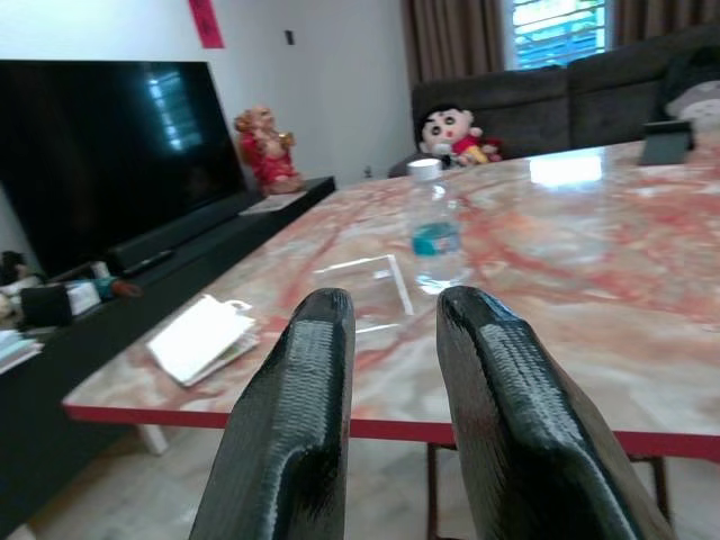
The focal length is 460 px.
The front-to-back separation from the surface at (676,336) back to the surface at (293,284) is 25.7 cm.
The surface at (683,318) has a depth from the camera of 35.3 cm.
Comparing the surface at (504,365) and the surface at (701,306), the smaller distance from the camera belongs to the surface at (504,365).
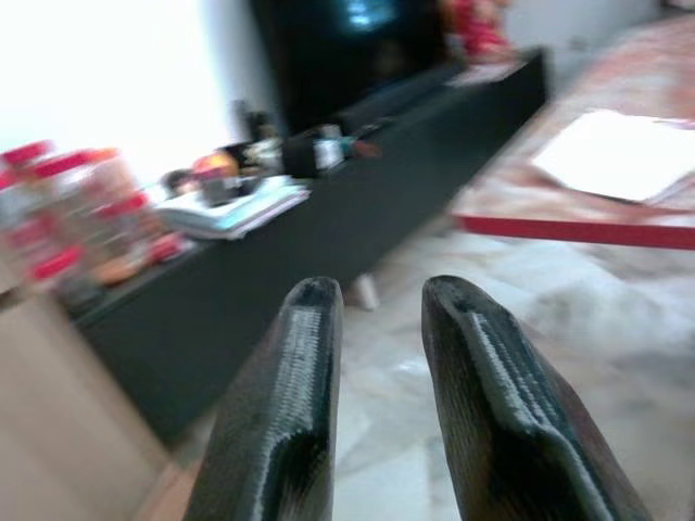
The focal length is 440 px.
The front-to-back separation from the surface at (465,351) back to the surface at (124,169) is 90.1 cm.
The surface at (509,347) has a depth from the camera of 6.6 cm.
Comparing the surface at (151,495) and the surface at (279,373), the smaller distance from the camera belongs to the surface at (279,373).
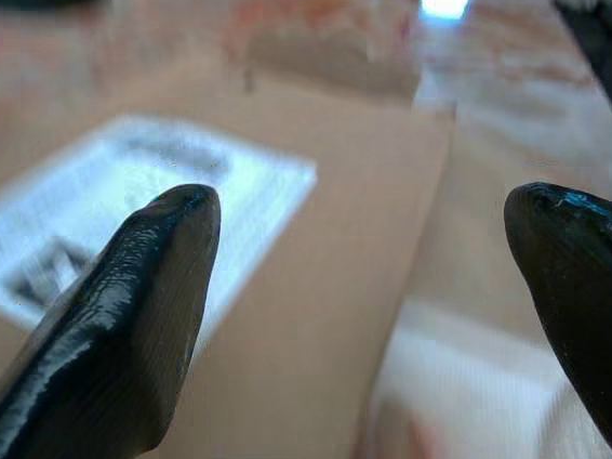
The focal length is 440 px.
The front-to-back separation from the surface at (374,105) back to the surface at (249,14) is 9.4 cm.
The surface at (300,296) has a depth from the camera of 14.0 cm.
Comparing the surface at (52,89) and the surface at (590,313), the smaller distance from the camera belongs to the surface at (590,313).
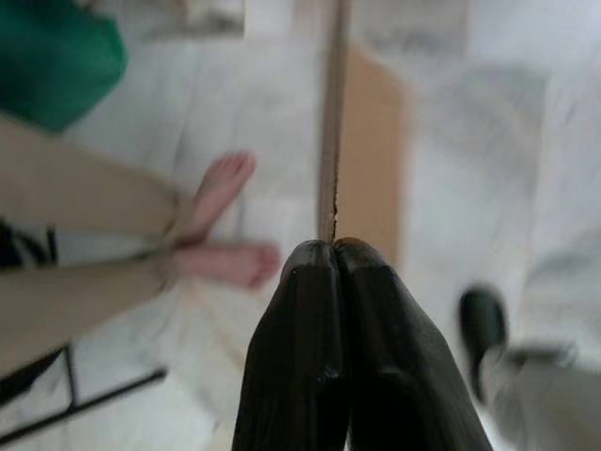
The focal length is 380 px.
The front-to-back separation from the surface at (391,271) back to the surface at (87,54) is 78.0 cm.
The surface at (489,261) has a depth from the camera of 65.4 cm.
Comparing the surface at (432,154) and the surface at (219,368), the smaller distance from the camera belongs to the surface at (432,154).
